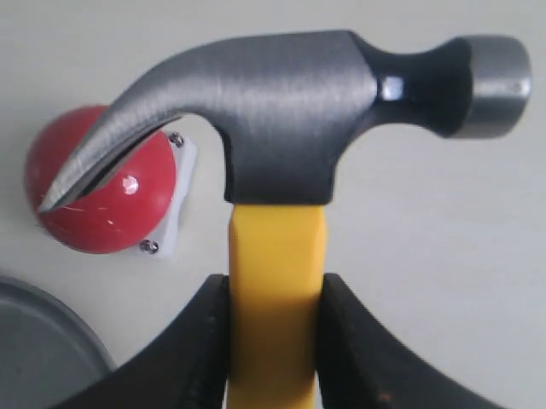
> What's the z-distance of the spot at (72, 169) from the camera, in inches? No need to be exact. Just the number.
4
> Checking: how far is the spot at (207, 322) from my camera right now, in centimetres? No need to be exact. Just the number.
9
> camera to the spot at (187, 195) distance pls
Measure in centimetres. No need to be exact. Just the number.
31
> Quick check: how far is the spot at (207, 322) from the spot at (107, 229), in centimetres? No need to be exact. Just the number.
19
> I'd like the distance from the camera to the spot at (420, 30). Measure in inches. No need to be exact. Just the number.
13
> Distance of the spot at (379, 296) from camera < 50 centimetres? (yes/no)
yes
